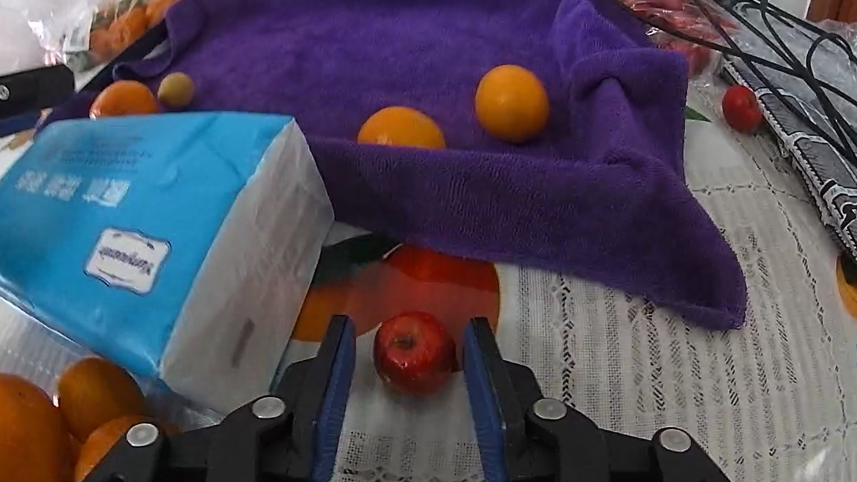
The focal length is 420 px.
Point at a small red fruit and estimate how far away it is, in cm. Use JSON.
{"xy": [414, 362], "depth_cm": 11.0}
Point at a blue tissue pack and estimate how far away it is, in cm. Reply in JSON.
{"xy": [140, 227], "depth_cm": 9.4}
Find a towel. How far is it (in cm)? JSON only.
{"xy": [435, 56], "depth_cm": 24.0}
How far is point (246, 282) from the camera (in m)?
0.11
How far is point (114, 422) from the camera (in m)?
0.09
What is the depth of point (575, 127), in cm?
17.5
